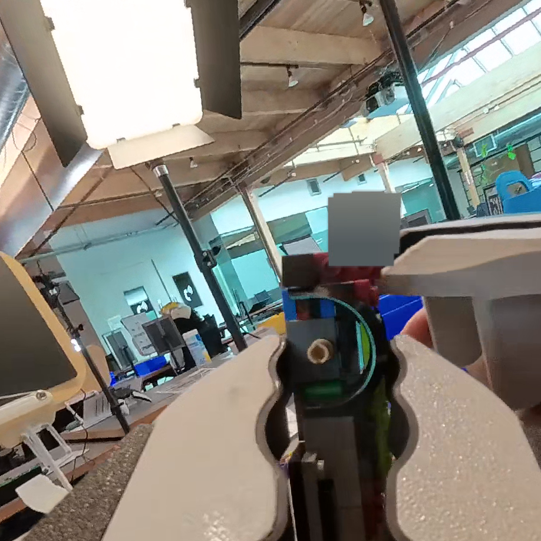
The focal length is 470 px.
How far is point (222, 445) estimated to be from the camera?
8.5cm

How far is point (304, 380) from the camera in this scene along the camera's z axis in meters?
0.114

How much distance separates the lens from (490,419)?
0.276ft

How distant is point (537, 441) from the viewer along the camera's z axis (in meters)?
0.077

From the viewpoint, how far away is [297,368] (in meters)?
0.115

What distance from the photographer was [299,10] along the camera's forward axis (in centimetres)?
552.1

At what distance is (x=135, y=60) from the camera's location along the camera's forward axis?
2.859ft
